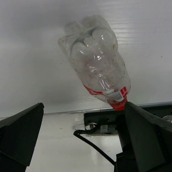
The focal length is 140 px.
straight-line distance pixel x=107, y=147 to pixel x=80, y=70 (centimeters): 34
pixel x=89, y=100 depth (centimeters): 27
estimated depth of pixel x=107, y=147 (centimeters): 42
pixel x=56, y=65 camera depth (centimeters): 22
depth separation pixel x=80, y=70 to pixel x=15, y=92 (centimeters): 9
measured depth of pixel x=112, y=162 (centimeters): 24
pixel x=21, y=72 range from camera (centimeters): 22
